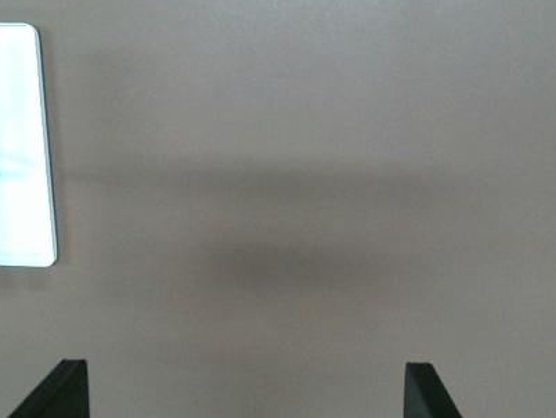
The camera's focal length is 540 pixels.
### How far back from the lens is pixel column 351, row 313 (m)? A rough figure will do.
0.55 meters.

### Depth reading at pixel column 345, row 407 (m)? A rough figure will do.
0.58 meters.

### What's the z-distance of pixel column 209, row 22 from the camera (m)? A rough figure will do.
0.48 meters.

